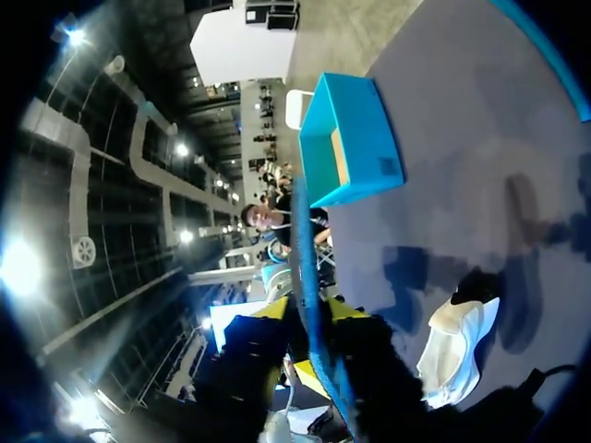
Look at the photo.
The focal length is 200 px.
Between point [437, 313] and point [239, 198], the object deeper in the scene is point [239, 198].
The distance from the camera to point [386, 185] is 0.403 m.
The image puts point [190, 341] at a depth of 5.401 m.
